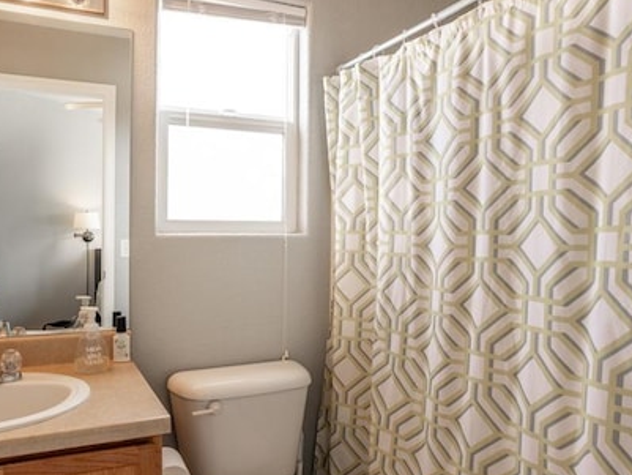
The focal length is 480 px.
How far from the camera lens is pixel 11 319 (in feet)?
4.50

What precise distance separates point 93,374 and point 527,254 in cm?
124

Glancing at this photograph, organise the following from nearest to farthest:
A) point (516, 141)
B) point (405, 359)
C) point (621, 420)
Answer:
point (621, 420) → point (516, 141) → point (405, 359)

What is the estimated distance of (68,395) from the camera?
1221mm

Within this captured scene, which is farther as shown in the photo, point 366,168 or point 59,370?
point 366,168

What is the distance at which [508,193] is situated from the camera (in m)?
1.29

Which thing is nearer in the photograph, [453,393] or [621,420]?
[621,420]

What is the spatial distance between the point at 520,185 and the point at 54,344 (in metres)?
1.42

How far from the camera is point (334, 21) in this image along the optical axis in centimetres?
197

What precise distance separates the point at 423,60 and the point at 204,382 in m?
1.22

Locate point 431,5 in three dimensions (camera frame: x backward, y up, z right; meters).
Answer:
(-2.22, 1.01, 0.48)

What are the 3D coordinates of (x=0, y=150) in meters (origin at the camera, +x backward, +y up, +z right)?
(-1.35, 0.27, -0.97)

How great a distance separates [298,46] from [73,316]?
1350 mm

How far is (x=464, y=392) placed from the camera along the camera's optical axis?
1.40m

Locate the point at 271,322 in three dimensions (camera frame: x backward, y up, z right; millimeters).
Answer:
(-1841, -332, -178)

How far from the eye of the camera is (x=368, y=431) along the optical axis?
5.79 feet

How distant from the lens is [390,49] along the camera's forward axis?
1976 millimetres

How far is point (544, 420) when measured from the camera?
1188 mm

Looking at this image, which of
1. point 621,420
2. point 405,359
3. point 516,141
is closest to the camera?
point 621,420

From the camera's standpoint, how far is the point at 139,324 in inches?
62.2

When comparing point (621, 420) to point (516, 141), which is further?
point (516, 141)

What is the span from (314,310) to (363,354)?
273 mm

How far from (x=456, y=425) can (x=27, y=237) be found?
1401 millimetres
